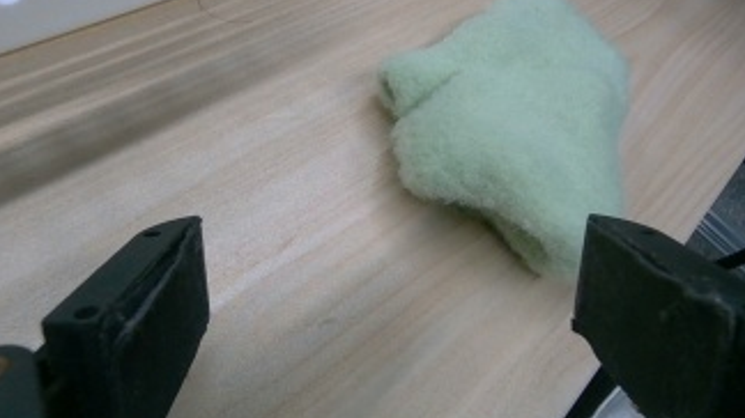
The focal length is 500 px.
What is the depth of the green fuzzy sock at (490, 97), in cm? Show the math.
Physical span ≈ 7.2 cm
Edges: (417, 51), (619, 179)
Apparent span = √((619 − 417)² + (179 − 51)²) = 239 px
Distance from the camera = focal length × physical span ÷ apparent span = 500 × 7.2 ÷ 239 = 15.1 cm
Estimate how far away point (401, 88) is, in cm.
15.3
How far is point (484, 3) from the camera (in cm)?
21.1
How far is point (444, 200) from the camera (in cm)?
14.1
